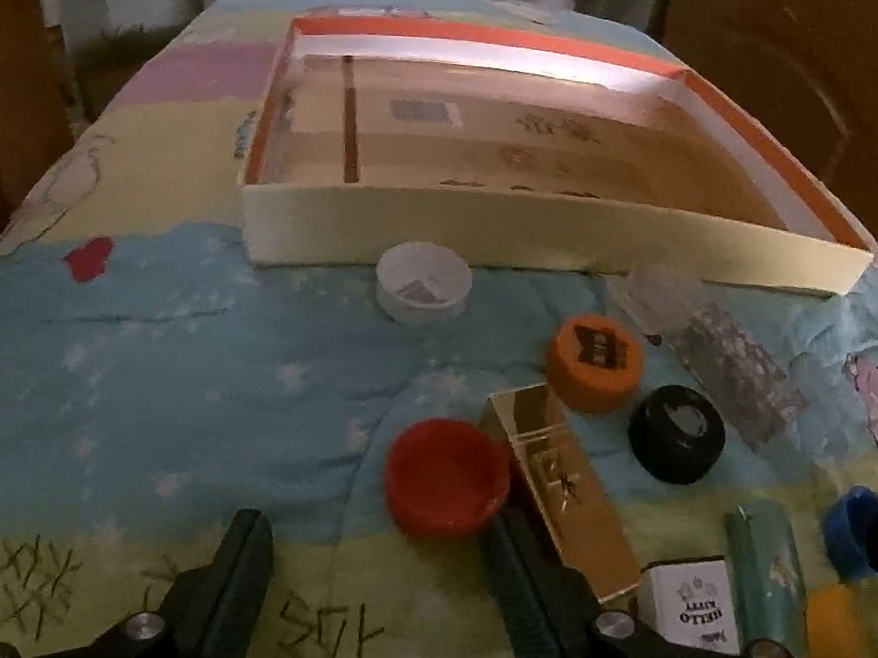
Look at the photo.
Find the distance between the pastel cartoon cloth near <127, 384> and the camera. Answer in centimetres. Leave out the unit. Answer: 14.7
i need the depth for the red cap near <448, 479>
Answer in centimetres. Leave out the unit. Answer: 12.7
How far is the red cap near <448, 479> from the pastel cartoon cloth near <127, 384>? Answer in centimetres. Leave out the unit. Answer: 9.6
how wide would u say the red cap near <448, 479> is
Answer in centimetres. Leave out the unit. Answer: 2.9
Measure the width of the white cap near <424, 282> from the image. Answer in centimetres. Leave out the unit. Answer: 3.0
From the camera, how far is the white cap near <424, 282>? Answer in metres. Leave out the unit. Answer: 0.170
